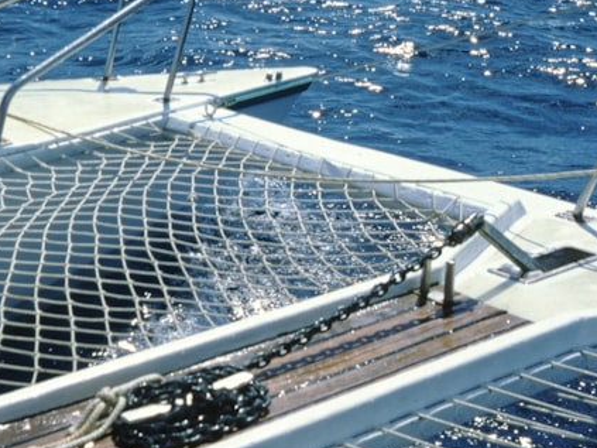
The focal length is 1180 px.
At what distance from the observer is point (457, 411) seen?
384 cm

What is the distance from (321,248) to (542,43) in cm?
947

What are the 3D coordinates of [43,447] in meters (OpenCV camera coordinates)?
(-0.74, 0.64, 3.36)

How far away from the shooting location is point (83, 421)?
3426 millimetres

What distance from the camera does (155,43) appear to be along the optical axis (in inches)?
519

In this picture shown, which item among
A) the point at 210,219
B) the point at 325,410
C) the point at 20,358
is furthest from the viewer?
the point at 210,219

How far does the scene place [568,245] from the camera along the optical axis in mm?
4968

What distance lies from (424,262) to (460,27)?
34.8ft

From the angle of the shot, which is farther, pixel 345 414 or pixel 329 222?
pixel 329 222

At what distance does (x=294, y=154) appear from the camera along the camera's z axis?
5.72 m

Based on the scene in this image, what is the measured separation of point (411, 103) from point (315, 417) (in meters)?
8.44

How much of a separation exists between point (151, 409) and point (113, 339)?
58.9 inches

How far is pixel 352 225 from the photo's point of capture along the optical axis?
5.28 meters

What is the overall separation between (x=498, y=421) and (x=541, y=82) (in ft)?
28.4

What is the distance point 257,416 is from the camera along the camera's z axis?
11.6 ft

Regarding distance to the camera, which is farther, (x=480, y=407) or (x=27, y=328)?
(x=27, y=328)

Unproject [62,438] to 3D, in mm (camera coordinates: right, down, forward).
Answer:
(-688, 627, 3414)

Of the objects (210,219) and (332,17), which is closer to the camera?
(210,219)

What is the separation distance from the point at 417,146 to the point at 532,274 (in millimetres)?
5748

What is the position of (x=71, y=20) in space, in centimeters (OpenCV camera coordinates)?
(-280, -251, 1429)

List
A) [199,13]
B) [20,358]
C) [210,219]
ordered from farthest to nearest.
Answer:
[199,13] → [210,219] → [20,358]

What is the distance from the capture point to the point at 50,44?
1292 centimetres

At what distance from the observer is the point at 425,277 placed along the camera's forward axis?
14.7 ft
